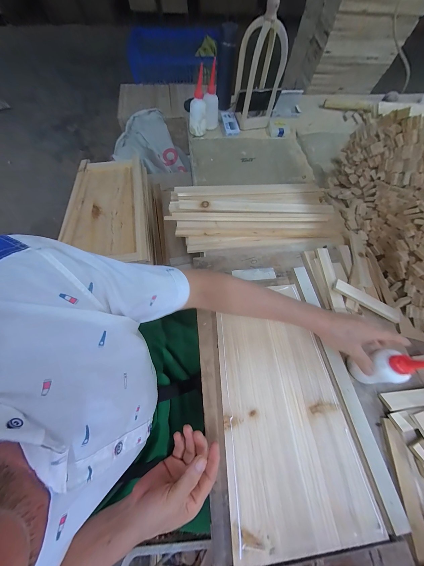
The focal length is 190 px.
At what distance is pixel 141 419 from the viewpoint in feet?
0.883

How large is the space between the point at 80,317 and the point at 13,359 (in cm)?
5.2

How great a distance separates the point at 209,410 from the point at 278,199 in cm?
56.9

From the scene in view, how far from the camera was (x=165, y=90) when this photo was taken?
1334 millimetres

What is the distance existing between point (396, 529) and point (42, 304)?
1.877 feet

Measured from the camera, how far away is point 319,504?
314mm

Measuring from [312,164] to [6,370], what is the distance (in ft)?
2.990

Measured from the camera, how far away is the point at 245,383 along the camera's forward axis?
0.379 meters

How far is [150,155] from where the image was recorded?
41.02 inches

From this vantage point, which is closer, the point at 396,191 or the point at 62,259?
the point at 62,259

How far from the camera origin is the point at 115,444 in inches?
8.86

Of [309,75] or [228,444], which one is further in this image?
[309,75]

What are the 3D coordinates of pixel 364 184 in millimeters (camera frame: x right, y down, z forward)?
(445, -287, 567)

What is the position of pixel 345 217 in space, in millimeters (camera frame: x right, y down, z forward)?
(407, -199, 591)

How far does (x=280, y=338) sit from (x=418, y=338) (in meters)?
0.344

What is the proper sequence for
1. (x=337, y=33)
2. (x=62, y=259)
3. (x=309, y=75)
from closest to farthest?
(x=62, y=259) → (x=337, y=33) → (x=309, y=75)

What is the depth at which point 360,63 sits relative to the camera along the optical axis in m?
1.130

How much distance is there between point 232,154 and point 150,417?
80.6 centimetres

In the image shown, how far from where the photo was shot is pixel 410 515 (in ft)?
1.043

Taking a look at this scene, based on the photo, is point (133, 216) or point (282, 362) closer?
point (282, 362)

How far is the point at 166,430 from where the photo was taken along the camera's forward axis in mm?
389

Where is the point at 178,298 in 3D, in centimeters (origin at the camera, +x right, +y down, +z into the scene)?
(-4.7, 2.3, 27.6)

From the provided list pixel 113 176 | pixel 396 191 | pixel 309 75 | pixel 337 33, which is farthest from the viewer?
pixel 309 75
